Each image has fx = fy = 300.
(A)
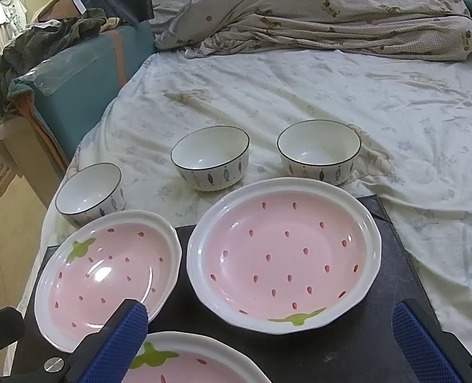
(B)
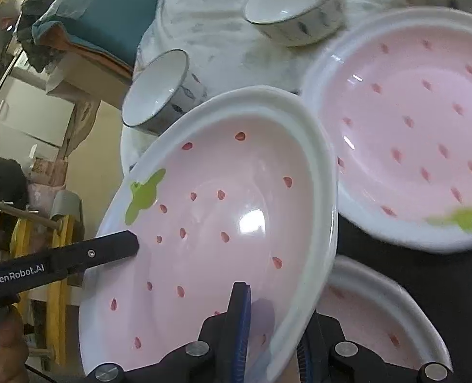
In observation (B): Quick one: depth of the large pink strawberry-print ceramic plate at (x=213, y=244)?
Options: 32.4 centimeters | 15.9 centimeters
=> 15.9 centimeters
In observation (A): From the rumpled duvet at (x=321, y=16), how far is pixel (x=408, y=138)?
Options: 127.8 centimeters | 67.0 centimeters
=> 67.0 centimeters
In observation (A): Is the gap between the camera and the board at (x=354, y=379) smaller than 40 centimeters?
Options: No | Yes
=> Yes
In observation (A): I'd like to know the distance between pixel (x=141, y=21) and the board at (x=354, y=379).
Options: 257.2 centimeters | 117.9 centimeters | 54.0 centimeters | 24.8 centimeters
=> 117.9 centimeters
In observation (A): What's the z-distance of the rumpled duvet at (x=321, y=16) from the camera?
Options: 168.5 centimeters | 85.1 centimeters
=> 85.1 centimeters
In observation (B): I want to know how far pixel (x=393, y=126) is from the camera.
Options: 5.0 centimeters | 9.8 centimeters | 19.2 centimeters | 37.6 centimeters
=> 19.2 centimeters
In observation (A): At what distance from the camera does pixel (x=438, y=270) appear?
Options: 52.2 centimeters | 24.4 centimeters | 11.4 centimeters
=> 24.4 centimeters
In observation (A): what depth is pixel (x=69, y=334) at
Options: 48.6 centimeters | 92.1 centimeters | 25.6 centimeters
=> 25.6 centimeters
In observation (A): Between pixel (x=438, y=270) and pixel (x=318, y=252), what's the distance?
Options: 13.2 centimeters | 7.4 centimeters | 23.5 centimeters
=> 13.2 centimeters
